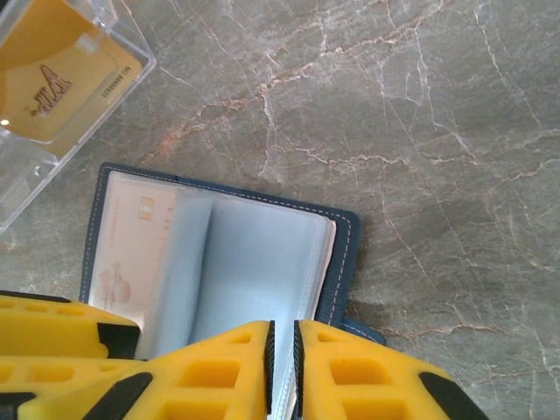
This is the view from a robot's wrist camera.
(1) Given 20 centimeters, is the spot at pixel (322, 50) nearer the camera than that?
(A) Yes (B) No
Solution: A
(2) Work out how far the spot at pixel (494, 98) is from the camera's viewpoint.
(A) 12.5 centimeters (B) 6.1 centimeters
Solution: A
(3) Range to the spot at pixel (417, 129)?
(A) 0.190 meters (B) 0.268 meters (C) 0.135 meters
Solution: C
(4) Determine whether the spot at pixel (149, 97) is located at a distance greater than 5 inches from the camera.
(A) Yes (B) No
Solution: A
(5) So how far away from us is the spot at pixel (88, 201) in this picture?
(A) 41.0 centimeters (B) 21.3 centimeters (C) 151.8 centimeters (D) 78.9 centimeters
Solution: B
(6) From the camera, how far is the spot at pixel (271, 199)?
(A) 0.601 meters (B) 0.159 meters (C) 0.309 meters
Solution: B
